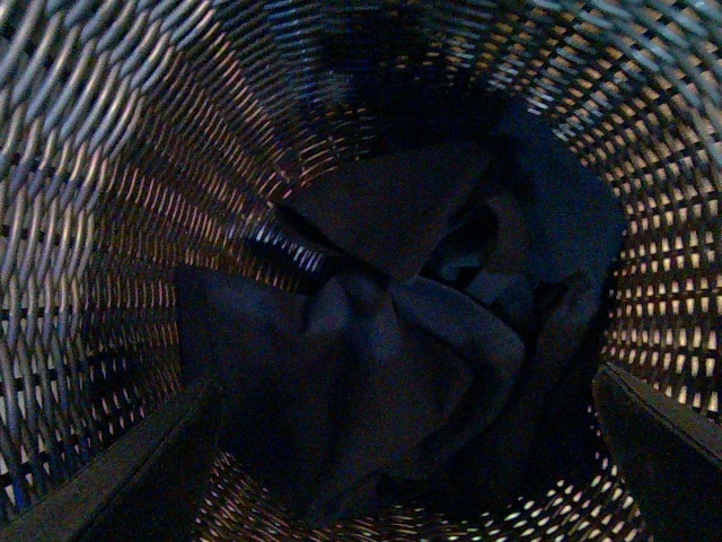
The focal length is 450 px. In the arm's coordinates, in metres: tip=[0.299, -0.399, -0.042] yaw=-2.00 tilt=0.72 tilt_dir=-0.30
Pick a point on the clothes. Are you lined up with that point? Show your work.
Clothes: at (395, 340)
Going straight down, the gripper lands at: (403, 367)
Offset right in the image: about -0.005 m
Offset up in the image: about 0.015 m
Image right, in the arm's axes = (cos(yaw), sin(yaw)) = (cos(-2.00), sin(-2.00)) = (-0.416, -0.909)
Image up, in the arm's axes = (-sin(yaw), cos(yaw)) = (0.909, -0.416)
Move = offset right * image right + offset up * image up = -0.005 * (-0.416, -0.909) + 0.015 * (0.909, -0.416) = (0.016, -0.002) m
Target = tip + move = (0.299, -0.399) + (0.016, -0.002) = (0.315, -0.401) m
Length of the move = sqrt(0.016^2 + (-0.002)^2) = 0.016 m
Lined up (within 0.02 m)? 0.016 < 0.02, so yes
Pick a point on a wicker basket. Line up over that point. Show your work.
Wicker basket: at (103, 169)
Going straight down, the gripper lands at: (403, 367)
Offset right in the image: about -0.148 m
Offset up in the image: about 0.094 m
Image right, in the arm's axes = (cos(yaw), sin(yaw)) = (cos(-2.00), sin(-2.00)) = (-0.416, -0.909)
Image up, in the arm's axes = (-sin(yaw), cos(yaw)) = (0.909, -0.416)
Move = offset right * image right + offset up * image up = -0.148 * (-0.416, -0.909) + 0.094 * (0.909, -0.416) = (0.147, 0.095) m
Target = tip + move = (0.299, -0.399) + (0.147, 0.095) = (0.446, -0.304) m
Length of the move = sqrt(0.147^2 + 0.095^2) = 0.175 m
Lined up before the move (within 0.02 m)? 0.175 >= 0.02, so no
